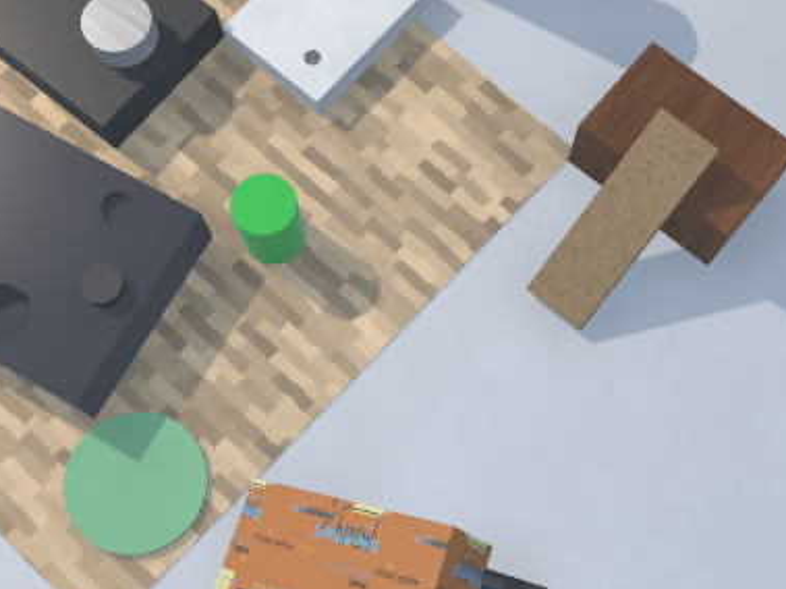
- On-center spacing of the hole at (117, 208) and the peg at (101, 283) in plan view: 51mm
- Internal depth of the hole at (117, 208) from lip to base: 5mm
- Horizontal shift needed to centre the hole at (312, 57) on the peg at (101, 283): 202mm
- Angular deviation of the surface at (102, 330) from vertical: 90°
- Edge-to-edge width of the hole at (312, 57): 11mm
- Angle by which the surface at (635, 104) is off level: 0°
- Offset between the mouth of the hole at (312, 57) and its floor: 12mm
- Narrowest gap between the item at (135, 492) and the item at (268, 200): 114mm
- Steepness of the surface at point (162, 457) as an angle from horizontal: 0°
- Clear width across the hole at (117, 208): 21mm
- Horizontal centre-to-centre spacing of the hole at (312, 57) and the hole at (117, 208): 160mm
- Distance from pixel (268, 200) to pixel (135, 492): 192mm
